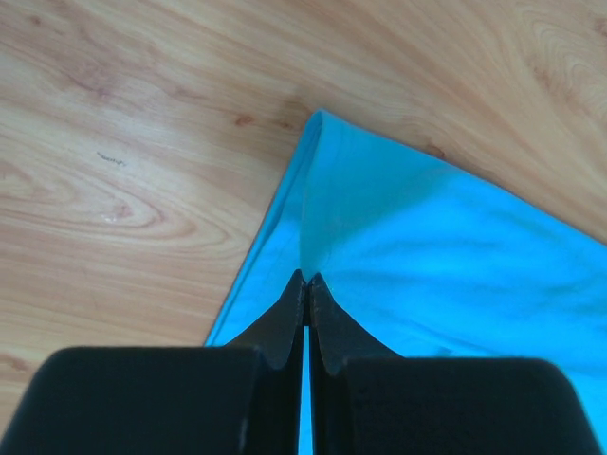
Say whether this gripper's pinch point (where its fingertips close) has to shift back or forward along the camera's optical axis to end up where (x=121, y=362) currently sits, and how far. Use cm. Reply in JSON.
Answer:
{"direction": "back", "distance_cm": 11.7}

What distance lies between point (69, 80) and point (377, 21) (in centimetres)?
14.5

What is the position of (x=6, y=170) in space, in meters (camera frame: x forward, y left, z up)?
(0.169, 0.141, 0.028)

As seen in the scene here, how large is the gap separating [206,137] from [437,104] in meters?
0.127

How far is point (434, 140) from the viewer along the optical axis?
21.4 cm

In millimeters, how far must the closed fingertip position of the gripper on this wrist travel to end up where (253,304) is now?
92

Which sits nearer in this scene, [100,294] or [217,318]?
[100,294]

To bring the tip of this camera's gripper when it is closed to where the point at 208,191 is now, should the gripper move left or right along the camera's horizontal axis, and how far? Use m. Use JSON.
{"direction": "left", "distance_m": 0.053}

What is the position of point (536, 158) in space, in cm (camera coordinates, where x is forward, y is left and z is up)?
(23.7, -14.6, 4.6)

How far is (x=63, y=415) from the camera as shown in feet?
0.096

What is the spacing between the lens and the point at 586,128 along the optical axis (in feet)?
0.775

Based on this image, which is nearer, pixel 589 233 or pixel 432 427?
pixel 432 427

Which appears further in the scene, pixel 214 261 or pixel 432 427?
pixel 214 261

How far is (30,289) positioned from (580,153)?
34.3cm

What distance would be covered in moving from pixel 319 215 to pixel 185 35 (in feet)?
0.359

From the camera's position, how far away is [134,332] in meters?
0.220

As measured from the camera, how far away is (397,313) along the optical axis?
247mm

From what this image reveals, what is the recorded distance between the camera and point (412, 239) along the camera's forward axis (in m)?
0.222

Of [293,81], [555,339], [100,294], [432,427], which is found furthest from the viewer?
[555,339]

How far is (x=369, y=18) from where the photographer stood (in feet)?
0.587

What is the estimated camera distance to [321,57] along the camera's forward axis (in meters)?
0.181

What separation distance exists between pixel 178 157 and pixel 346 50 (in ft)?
0.326

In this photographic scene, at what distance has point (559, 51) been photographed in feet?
0.688

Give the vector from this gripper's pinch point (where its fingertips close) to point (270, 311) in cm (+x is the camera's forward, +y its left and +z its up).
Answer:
(-4.8, 1.0, -0.2)

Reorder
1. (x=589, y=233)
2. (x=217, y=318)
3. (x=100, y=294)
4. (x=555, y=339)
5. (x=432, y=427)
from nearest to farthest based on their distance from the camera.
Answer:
(x=432, y=427) → (x=100, y=294) → (x=217, y=318) → (x=589, y=233) → (x=555, y=339)

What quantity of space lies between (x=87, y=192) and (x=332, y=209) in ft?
0.413

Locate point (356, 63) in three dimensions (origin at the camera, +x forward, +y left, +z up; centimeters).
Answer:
(18.6, -2.3, 8.4)
